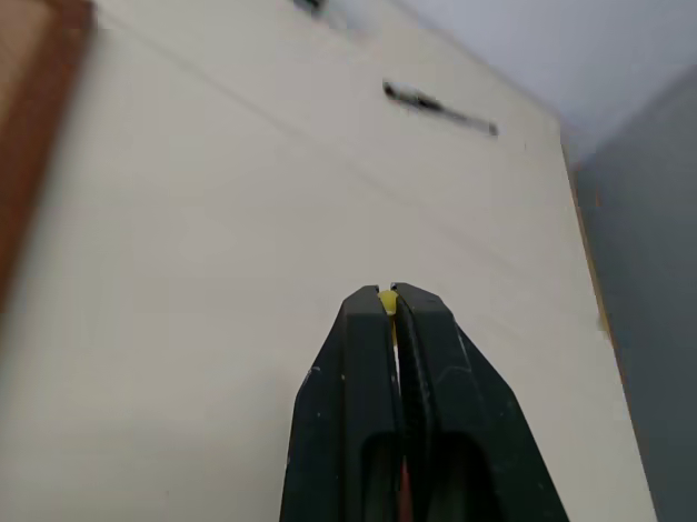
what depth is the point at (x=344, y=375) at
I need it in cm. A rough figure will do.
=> 7 centimeters
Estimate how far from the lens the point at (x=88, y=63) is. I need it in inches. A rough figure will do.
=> 9 inches
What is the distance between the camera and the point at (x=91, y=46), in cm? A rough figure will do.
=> 25 centimeters
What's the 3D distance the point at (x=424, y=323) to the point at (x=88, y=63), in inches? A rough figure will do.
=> 10 inches
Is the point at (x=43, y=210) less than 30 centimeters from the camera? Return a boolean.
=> True
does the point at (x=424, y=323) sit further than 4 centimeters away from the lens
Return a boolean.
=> True
